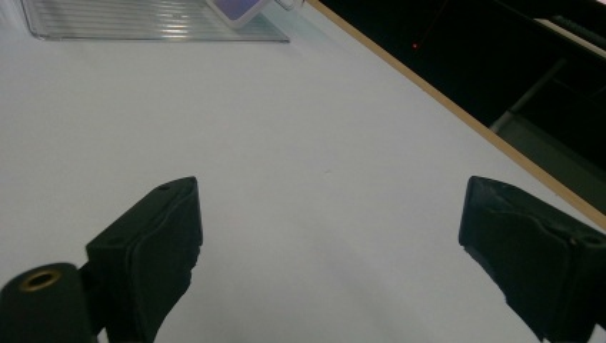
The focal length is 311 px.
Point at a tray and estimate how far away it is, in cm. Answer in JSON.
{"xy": [143, 21], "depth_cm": 29.3}
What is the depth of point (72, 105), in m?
0.20
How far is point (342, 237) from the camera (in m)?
0.20
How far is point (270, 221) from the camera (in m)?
0.19
